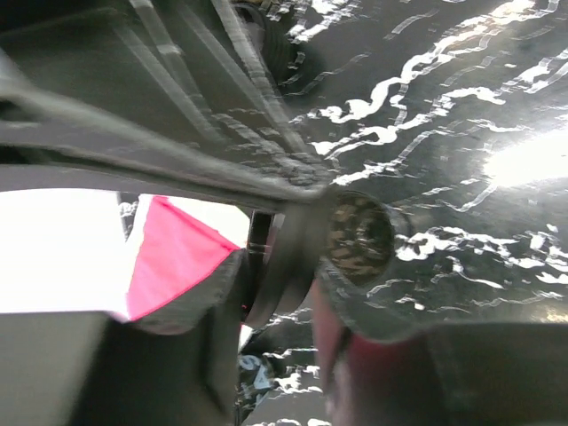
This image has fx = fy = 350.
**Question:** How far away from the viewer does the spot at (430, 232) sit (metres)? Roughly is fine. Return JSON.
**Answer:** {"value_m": 0.36}

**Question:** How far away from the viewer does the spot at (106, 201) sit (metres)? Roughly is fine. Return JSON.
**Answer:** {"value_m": 0.66}

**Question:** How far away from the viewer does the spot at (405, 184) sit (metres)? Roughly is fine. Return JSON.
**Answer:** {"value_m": 0.37}

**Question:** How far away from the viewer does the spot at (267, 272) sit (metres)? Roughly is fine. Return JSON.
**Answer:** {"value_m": 0.11}

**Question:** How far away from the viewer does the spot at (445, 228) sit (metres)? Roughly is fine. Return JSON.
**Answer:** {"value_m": 0.35}

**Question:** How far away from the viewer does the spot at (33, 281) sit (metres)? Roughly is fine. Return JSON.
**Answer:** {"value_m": 0.53}

